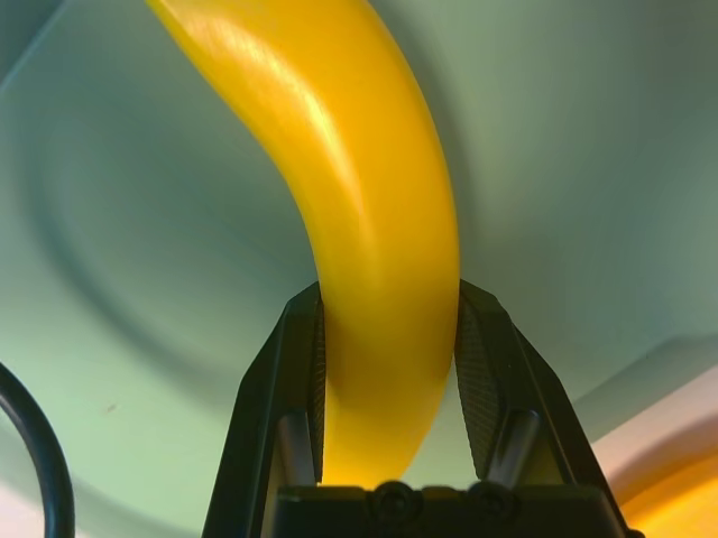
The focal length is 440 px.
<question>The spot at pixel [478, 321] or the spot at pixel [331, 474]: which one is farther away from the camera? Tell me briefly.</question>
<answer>It's the spot at pixel [331, 474].</answer>
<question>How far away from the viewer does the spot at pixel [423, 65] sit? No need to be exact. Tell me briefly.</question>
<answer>That's 11 cm.</answer>
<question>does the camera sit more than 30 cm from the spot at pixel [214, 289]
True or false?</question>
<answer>false</answer>
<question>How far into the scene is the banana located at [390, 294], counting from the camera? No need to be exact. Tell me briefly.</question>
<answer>About 10 cm from the camera.</answer>
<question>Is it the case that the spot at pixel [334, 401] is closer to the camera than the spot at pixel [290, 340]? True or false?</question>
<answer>false</answer>
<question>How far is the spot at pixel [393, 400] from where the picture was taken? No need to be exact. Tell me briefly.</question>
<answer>12 cm or so.</answer>
